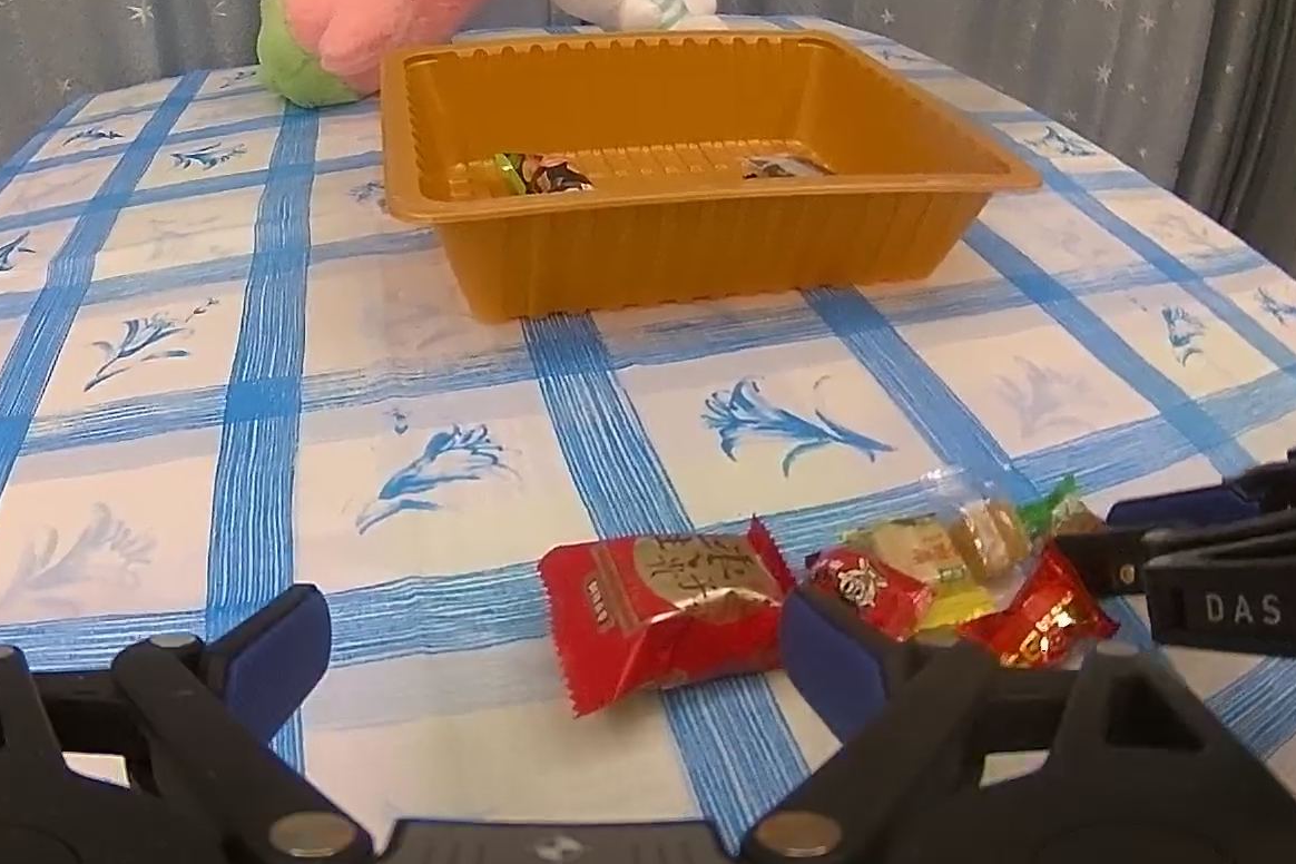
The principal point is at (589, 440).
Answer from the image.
What is the position of the small red candy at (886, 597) in centimetres, measured from the camera along the axes x right, y down, z forward?
(8.4, 5.1, 19.4)
Write the position of the large red packet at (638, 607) relative to the camera as x, y, z, in centimetres, using the axes x right, y down, z forward.
(1.9, 4.8, 18.2)
